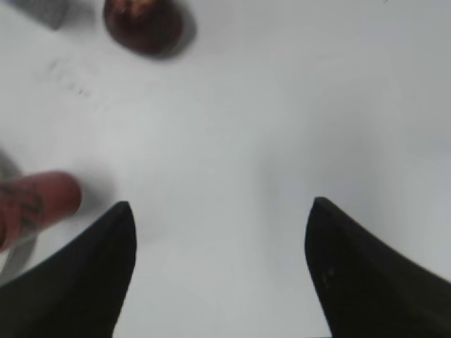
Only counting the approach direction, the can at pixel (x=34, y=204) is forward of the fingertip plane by 5.9in.
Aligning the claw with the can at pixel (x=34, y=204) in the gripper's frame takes 6.1in to the left and 3.2in down.
